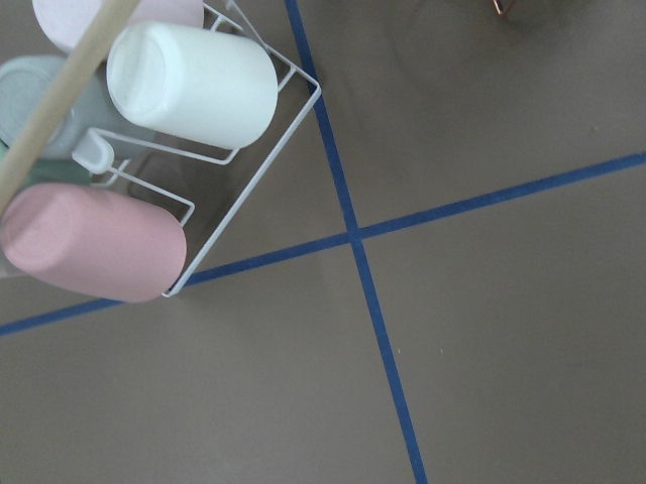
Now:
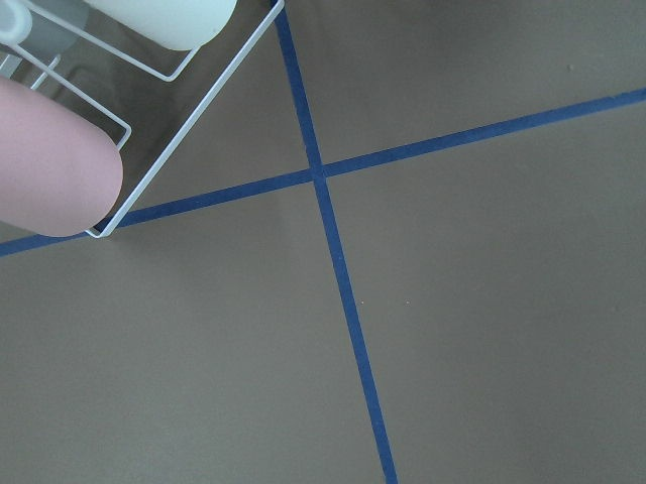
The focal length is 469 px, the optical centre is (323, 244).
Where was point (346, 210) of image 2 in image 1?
[381, 268]
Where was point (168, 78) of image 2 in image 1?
[223, 161]
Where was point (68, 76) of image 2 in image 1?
[143, 161]
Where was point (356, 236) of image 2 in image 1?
[391, 291]
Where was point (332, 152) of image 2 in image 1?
[367, 217]
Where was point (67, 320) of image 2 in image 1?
[145, 365]
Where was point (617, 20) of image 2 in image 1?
[640, 81]
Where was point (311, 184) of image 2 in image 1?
[349, 245]
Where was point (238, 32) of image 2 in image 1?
[282, 117]
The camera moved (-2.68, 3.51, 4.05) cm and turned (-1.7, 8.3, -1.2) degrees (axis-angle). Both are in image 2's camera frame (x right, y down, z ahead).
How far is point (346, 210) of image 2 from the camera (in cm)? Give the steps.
In image 1: (381, 268)
Lens distortion: small
Without the rotation = (381, 268) rotated by (1.7, -8.3, 1.2) degrees = (312, 254)
Disparity in y = 254 − 210 = 44 px
Pixels from centre = 254 − 244 = 10 px
Depth = (focal length × move down − pixels from centre × move ahead) / disparity = (469 × 3.51 − 10 × 4.05) / 44 = (1646.19 − 40.5) / 44 = 1605.69 / 44 = 36.5 cm
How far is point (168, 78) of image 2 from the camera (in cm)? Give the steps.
In image 1: (223, 161)
Lens distortion: small
Without the rotation = (223, 161) rotated by (1.7, -8.3, 1.2) degrees = (150, 140)
Disparity in y = 140 − 78 = 62 px
Pixels from centre = 140 − 244 = -104 px
Depth = (focal length × move down − pixels from centre × move ahead) / disparity = (469 × 3.51 − (-104) × 4.05) / 62 = (1646.19 − (-421.2)) / 62 = 2067.39 / 62 = 33.3 cm
